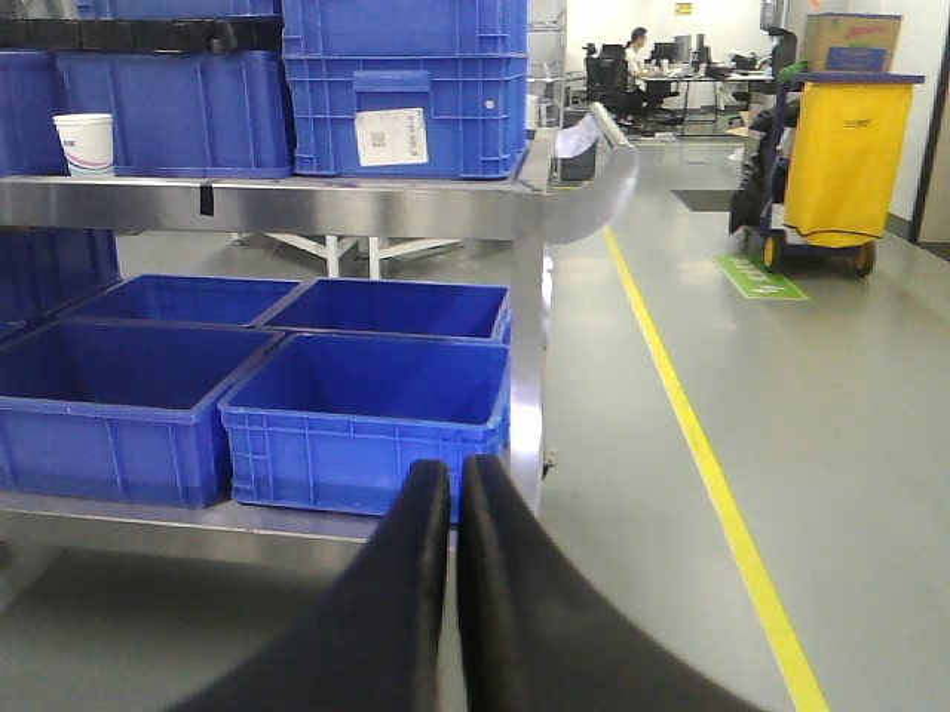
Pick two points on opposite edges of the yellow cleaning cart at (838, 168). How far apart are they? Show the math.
Actual size: about 79.6 cm
Endpoints: (828, 254), (851, 73)
Size in pixels = sqrt((851 - 828)^2 + (254 - 73)^2) = 182 px
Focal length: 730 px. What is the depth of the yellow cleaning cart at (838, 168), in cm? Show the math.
Distance = focal length * actual size / size in pixels = 730 * 79.6 / 182 = 319.3 cm
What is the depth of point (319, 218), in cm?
87.8
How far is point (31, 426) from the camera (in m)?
1.09
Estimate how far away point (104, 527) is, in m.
1.07
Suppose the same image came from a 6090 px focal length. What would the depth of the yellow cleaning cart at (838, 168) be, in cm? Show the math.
Distance = focal length * actual size / size in pixels = 6090 * 79.6 / 182 = 2663.5 cm
